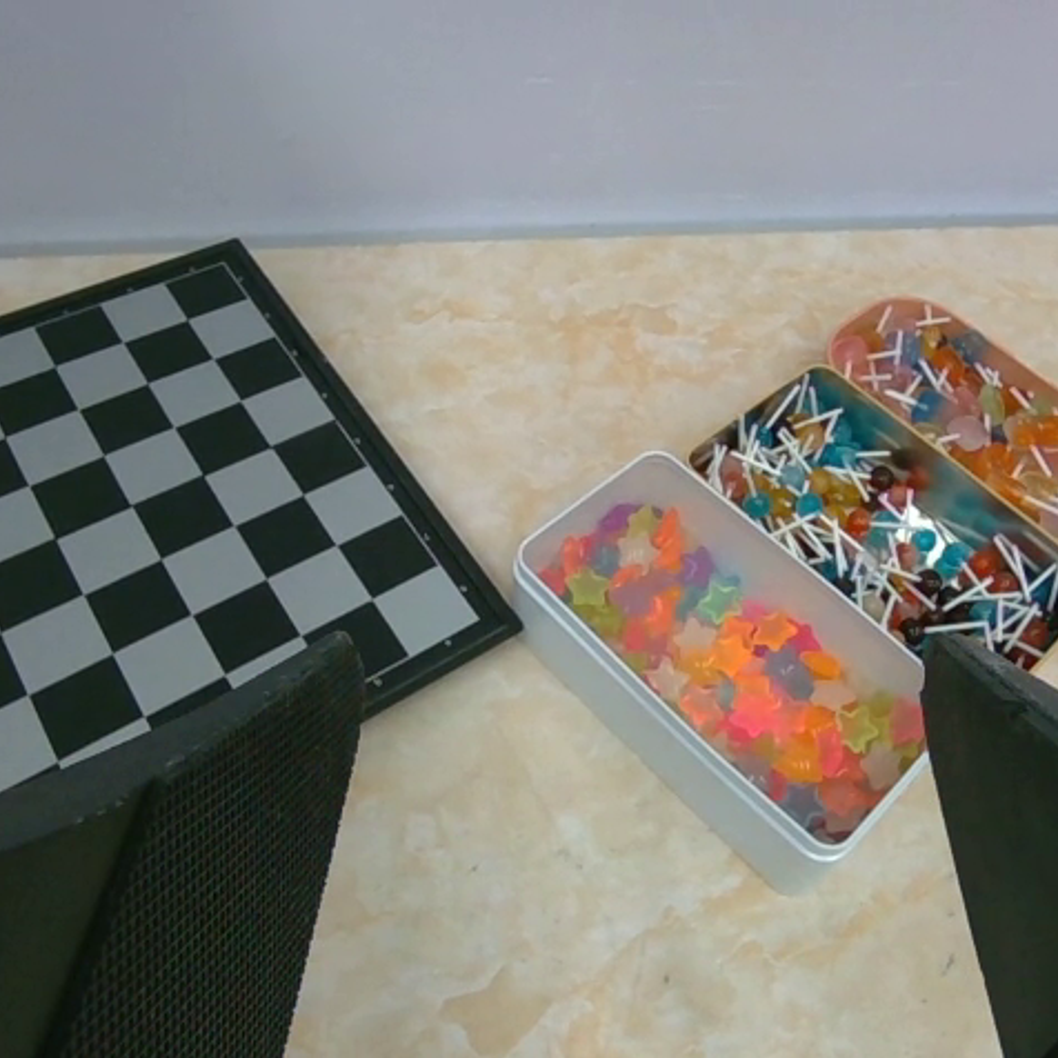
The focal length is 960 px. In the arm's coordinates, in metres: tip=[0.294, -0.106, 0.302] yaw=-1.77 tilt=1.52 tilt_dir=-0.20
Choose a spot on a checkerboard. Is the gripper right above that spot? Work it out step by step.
Checkerboard: pixel (34, 523)
Where the gripper would land: (561, 1021)
Gap right in the image ≈ -0.263 m
Gap up in the image ≈ 0.200 m
Image right, in the arm's axes = (cos(yaw), sin(yaw)) = (cos(-1.77), sin(-1.77)) = (-0.198, -0.980)
Image up, in the arm's axes = (-sin(yaw), cos(yaw)) = (0.980, -0.198)
Move = gap right × image right + gap up × image up = -0.263 × (-0.198, -0.980) + 0.200 × (0.980, -0.198) = (0.248, 0.218) m
Target = tip + move = (0.294, -0.106) + (0.248, 0.218) = (0.542, 0.112) m
Length of the move = √(0.248² + 0.218²) = 0.330 m
Lined up (within 0.02 m)? 0.330 ≥ 0.02, so no
